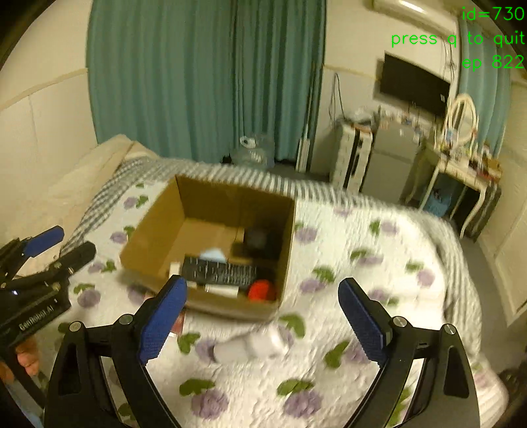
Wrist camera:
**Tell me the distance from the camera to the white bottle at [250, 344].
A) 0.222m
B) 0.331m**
A) 0.222m

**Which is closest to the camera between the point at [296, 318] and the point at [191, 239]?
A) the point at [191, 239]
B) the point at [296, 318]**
B) the point at [296, 318]

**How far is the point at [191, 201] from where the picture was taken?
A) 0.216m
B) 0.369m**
B) 0.369m

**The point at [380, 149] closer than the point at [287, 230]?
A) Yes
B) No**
B) No

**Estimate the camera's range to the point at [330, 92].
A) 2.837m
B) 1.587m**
B) 1.587m

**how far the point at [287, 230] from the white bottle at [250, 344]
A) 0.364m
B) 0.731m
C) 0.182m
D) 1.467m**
C) 0.182m

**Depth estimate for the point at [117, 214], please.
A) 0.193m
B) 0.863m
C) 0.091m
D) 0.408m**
D) 0.408m

